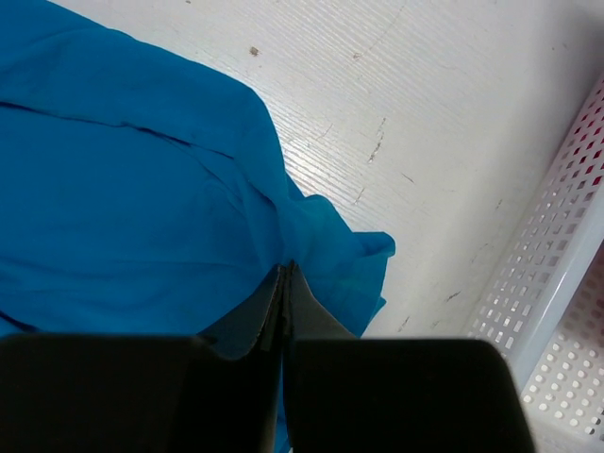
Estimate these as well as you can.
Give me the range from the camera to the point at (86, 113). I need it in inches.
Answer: 9.8 inches
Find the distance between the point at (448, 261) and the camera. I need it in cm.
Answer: 28.4 centimeters
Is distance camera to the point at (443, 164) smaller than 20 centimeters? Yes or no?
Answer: no
